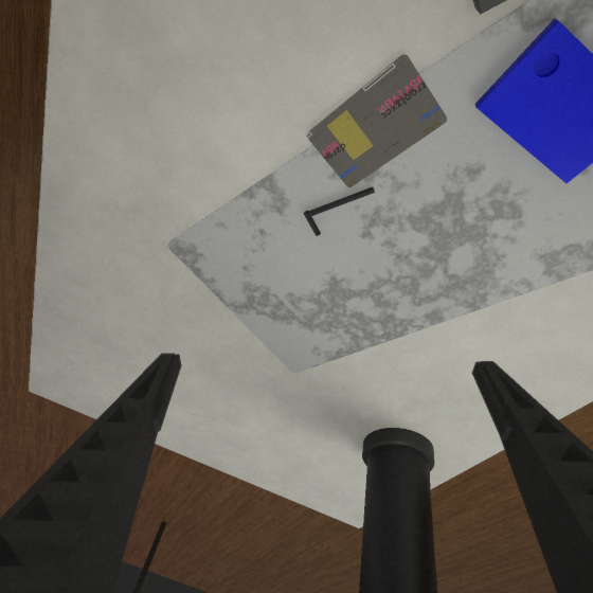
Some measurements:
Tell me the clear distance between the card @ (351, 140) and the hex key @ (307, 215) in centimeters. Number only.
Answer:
0.5
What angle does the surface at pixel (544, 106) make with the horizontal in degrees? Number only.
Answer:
0
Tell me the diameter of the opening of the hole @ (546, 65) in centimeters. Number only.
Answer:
1.4
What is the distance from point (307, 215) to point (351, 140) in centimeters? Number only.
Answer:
7.1
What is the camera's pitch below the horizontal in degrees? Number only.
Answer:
48
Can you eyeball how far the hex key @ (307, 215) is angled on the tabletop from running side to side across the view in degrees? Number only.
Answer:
28
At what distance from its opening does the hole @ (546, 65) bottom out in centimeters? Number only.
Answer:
0.6
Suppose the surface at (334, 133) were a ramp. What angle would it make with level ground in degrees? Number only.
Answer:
0
